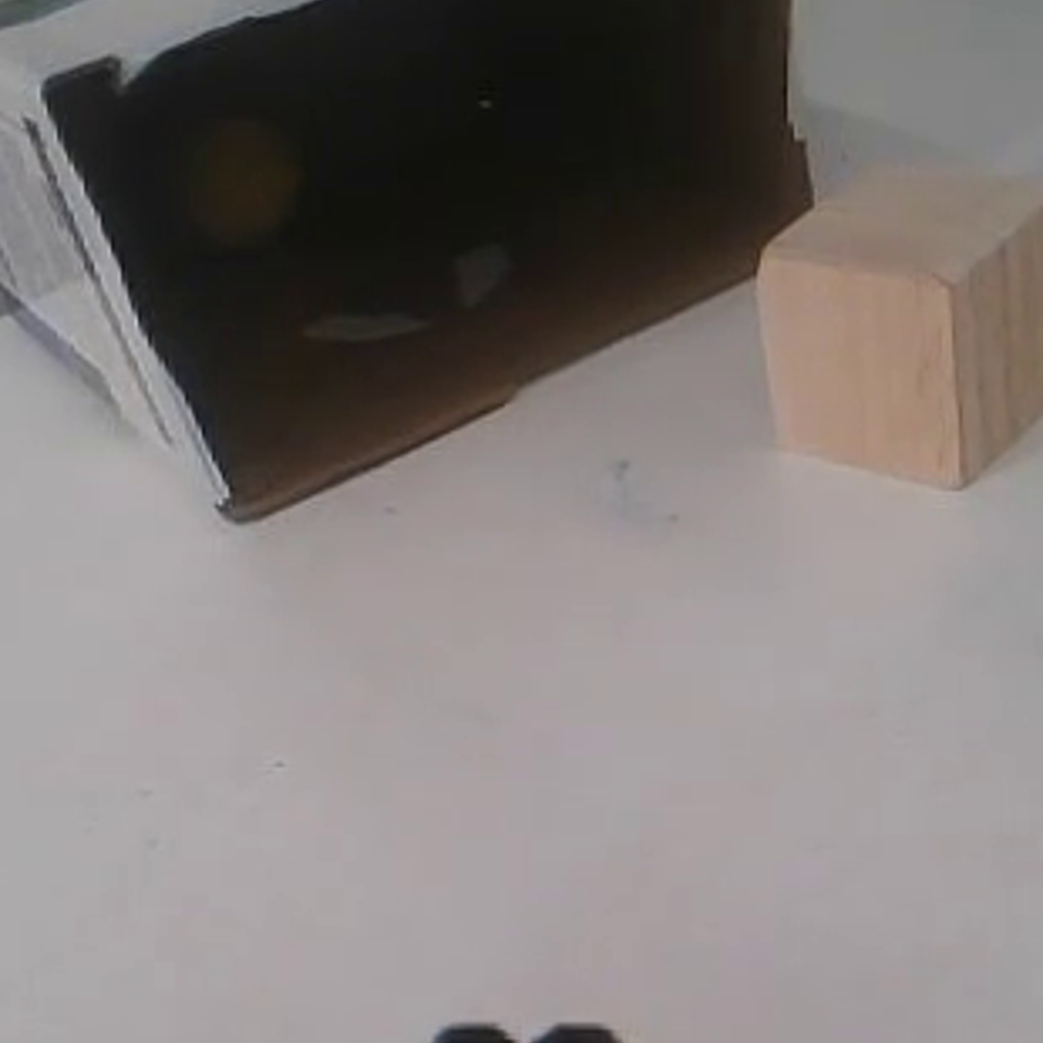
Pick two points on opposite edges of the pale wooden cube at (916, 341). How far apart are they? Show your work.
Real size ≈ 8.7 cm
Opposite edges: (916, 169), (916, 479)
Size in the image = 479 - 169 = 310 px
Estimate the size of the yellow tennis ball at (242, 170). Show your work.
Real size ≈ 3.4 cm
Opposite edges: (242, 119), (242, 247)
Size in the image = 247 - 119 = 128 px
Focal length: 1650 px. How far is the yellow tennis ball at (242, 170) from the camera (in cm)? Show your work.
Depth = focal length * real size / size in the image = 1650 * 3.4 / 128 = 43.8 cm
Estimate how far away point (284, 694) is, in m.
0.43
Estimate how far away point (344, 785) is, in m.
0.39
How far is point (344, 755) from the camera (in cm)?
40.0
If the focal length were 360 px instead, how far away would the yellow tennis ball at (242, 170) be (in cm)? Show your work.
Depth = focal length * real size / size in the image = 360 * 3.4 / 128 = 9.6 cm
